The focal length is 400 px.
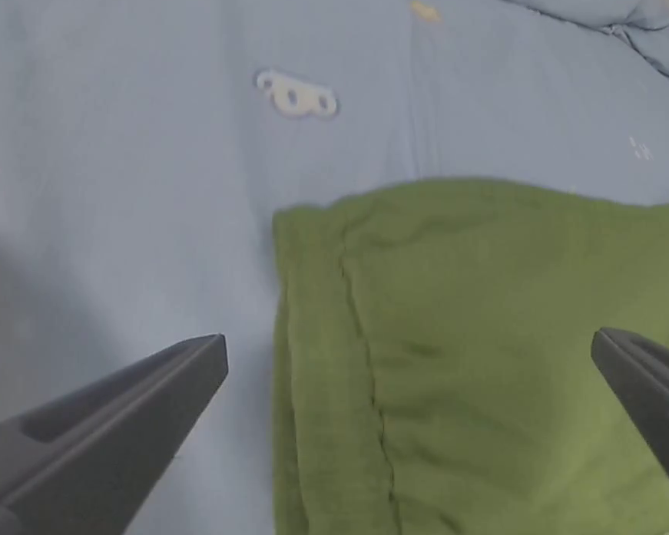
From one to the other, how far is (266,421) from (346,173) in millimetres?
127

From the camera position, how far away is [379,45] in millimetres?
263

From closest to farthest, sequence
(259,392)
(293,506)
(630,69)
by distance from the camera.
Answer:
(293,506) → (259,392) → (630,69)

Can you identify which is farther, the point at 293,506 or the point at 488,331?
the point at 488,331

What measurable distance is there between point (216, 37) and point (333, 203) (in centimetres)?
13.2

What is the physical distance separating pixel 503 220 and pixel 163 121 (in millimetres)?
195

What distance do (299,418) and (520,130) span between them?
270mm

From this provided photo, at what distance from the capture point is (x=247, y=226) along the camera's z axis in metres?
0.18

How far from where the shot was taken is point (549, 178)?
275 mm

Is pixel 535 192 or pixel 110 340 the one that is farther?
pixel 535 192

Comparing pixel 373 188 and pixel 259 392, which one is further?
pixel 373 188

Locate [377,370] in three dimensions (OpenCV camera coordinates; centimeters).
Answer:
(1.6, 4.0, 15.6)

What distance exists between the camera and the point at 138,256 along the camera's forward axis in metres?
0.16

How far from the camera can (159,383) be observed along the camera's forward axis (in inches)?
3.13

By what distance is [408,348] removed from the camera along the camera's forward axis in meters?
0.16

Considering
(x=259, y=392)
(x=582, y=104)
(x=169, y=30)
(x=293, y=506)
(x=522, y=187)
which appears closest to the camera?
(x=293, y=506)

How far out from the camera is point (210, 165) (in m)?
0.19

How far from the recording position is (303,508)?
134 millimetres

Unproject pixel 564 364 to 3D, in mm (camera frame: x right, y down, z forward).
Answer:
(105, 51, 173)

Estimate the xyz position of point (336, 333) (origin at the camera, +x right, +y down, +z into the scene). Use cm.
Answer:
(0.1, 2.5, 15.6)

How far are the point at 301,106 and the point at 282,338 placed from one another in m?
0.13

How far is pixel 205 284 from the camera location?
168 millimetres

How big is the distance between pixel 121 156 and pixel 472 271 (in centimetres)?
17.7
